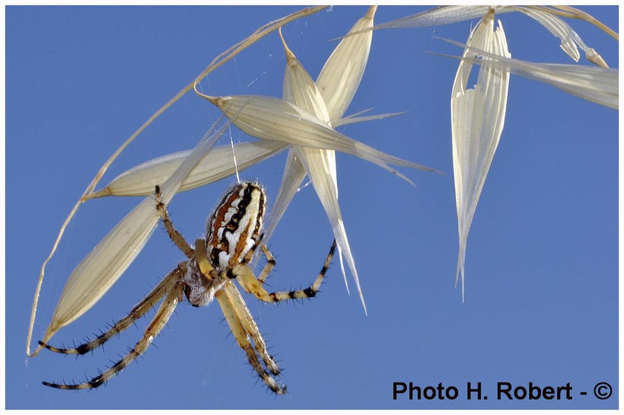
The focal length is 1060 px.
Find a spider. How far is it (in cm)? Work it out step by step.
Location: (209, 284)
Edges: (57, 388), (334, 240)
Span in the image = sqrt((334 - 57)^2 + (388 - 240)^2) = 314 px
Actual span ≈ 3.1 cm
Distance = focal length * actual span / span in the image = 1060 * 3.1 / 314 = 10.5 cm
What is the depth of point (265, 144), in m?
0.089
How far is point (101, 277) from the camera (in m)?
0.089
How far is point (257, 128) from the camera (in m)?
0.086
